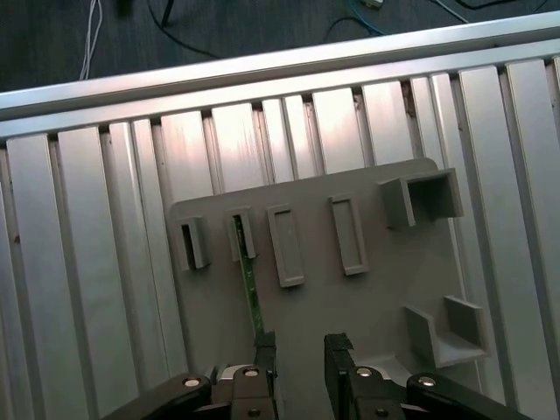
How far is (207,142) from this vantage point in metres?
0.273

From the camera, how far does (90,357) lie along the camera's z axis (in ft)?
0.855

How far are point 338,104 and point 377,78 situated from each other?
0.038 meters

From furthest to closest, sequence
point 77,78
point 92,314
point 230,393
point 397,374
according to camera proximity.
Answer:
point 77,78
point 92,314
point 397,374
point 230,393

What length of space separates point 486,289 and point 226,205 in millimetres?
212

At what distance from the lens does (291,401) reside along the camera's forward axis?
0.840 feet

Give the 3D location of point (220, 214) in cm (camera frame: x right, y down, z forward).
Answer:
(-4.3, 0.0, 25.8)

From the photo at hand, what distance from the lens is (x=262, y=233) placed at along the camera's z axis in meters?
0.257

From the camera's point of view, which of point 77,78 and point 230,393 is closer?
point 230,393

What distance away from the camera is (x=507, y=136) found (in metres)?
0.274

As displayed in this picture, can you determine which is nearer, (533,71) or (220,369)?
(220,369)

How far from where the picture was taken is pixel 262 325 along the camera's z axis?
0.253 metres

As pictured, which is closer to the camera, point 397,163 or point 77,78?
point 397,163

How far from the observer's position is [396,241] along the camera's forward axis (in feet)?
0.859

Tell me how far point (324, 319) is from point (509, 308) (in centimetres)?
14.8

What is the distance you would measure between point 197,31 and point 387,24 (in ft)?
2.042

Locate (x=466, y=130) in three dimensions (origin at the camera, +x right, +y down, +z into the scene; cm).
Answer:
(15.1, -6.8, 27.5)

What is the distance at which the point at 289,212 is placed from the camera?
251mm

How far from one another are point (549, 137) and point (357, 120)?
0.155m

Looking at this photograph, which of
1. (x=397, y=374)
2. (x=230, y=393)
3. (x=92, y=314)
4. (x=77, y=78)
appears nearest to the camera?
(x=230, y=393)

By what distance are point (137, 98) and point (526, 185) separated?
0.317m

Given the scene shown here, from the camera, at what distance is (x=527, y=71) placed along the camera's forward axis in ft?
0.905

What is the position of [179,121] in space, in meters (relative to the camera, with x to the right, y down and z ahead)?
(-0.077, -0.073, 0.269)
